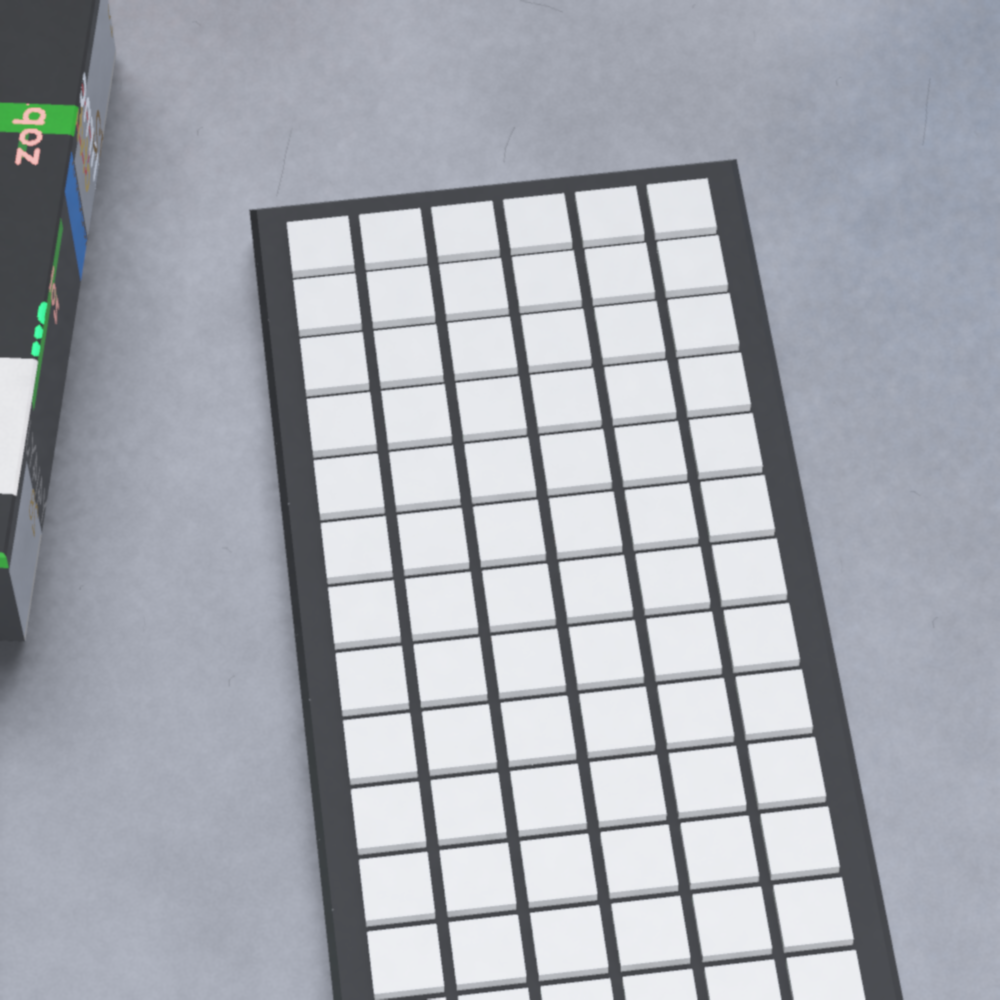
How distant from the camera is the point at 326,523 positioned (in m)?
0.947

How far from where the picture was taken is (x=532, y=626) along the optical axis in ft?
3.057

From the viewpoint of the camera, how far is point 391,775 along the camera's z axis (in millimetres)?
907

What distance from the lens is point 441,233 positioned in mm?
996

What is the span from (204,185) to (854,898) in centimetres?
27.7

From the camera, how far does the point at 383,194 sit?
1.025 metres

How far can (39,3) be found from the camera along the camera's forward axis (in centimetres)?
101.2

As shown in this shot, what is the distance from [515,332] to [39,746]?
16.3 cm

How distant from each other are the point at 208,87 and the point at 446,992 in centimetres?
29.0

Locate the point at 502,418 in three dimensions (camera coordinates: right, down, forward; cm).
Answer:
(0.1, -2.1, 96.3)

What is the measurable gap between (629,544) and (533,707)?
2.13 inches

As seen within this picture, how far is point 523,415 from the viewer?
0.964m

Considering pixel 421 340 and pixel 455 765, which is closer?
pixel 455 765

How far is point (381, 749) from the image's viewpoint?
35.85 inches

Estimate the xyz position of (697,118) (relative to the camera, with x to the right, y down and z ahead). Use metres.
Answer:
(0.054, -0.104, 1.038)

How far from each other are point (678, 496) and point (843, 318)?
8.3 centimetres

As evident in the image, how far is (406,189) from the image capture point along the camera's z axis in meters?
1.026

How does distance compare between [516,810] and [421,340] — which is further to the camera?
[421,340]

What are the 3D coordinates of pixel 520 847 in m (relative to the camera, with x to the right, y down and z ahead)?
(0.005, 0.082, 0.899)

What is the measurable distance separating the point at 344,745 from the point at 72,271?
0.161 meters
